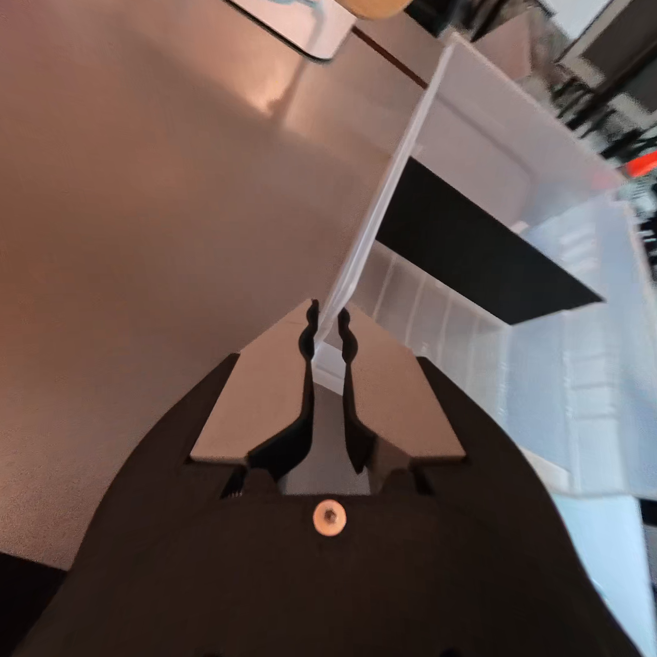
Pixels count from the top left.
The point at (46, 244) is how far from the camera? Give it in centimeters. The camera is 15.9 centimeters from the point at (46, 244).
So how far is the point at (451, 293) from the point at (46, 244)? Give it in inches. Just about 12.0 inches.
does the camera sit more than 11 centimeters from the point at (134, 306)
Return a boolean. true
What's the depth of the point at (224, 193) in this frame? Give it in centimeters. Around 21.5 centimeters.
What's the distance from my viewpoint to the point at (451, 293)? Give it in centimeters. It's about 27.0 centimeters away.
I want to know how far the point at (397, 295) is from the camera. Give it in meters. I'd estimate 0.245 meters.
